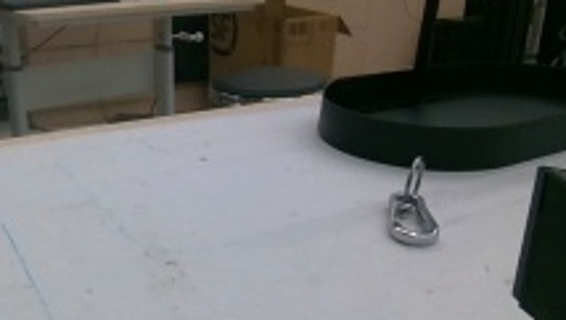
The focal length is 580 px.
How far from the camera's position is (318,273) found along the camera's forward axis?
0.266m

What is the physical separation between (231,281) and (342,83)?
0.285 m

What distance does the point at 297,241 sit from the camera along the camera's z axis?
0.963 feet

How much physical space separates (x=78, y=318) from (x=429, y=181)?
0.241m

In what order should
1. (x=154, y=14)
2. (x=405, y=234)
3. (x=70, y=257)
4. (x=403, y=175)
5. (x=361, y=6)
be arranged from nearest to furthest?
(x=70, y=257)
(x=405, y=234)
(x=403, y=175)
(x=154, y=14)
(x=361, y=6)

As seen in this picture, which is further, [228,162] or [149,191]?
[228,162]

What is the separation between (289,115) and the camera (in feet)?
1.687

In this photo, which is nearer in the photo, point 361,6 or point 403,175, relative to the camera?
point 403,175

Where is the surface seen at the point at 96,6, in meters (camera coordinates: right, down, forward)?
(-0.521, -0.431, 1.545)

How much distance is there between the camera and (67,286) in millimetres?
239

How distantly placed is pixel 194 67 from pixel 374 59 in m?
1.080

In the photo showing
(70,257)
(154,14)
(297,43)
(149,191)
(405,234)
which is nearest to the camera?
(70,257)

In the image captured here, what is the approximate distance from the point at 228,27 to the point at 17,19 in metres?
1.190

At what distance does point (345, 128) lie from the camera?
1.369 ft

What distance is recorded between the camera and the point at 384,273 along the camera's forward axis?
0.270m

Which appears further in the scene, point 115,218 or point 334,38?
point 334,38

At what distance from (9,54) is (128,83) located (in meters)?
0.507

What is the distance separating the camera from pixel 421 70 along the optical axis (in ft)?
1.808

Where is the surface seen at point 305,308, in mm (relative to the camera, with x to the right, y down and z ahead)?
(8, 61, 240)

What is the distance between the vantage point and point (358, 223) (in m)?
0.318

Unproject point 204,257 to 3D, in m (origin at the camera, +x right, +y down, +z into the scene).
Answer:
(-0.038, 0.047, 0.272)

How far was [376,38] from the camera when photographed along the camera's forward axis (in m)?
3.165
